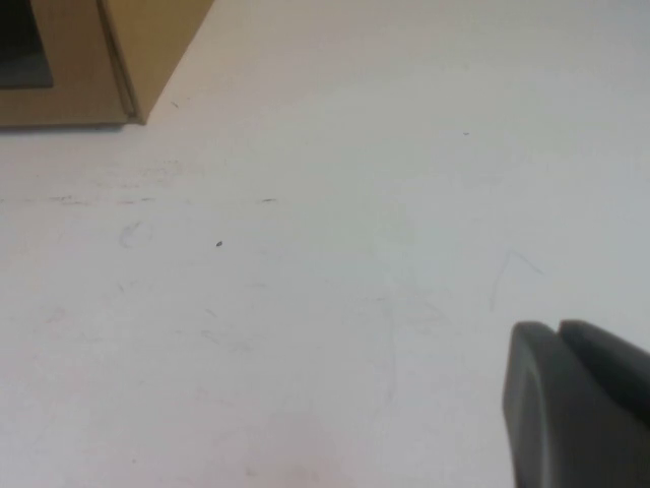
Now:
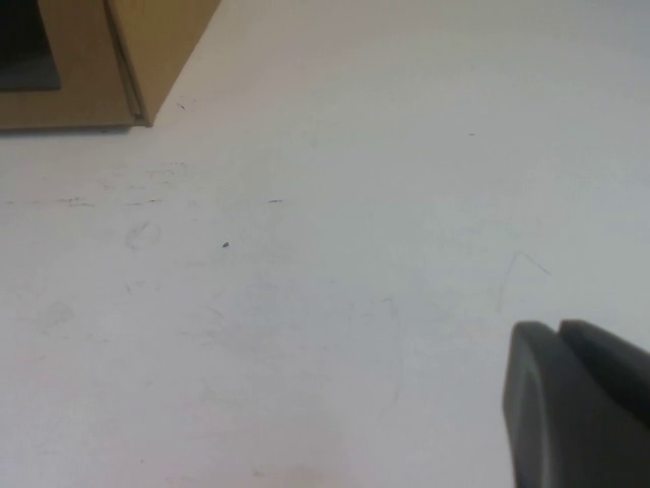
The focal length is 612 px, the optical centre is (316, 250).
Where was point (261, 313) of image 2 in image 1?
[255, 313]
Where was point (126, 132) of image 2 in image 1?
[119, 130]
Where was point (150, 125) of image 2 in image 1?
[144, 123]
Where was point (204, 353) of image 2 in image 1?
[197, 353]
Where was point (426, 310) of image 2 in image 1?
[419, 310]
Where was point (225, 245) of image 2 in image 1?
[219, 244]
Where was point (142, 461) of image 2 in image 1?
[135, 461]
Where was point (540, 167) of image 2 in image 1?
[534, 166]
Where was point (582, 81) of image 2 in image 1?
[576, 80]
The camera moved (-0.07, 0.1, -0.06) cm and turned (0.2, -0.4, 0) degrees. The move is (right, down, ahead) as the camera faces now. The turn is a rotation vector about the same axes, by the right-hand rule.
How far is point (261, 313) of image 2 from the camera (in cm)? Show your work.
Same point in image 1: (255, 313)
Lens distortion: small
With the camera's turn undone = (255, 313) rotated by (-0.2, 0.4, 0) degrees = (259, 315)
Disparity in x = 259 - 261 = -2 px, too small to triangulate
Depth: about 29.8 cm
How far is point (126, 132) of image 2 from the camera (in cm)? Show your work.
Same point in image 1: (119, 130)
Lens distortion: small
With the camera's turn undone = (119, 130) rotated by (-0.2, 0.4, 0) degrees = (124, 132)
Disparity in x = 124 - 126 = -2 px, too small to triangulate
Depth: about 44.2 cm
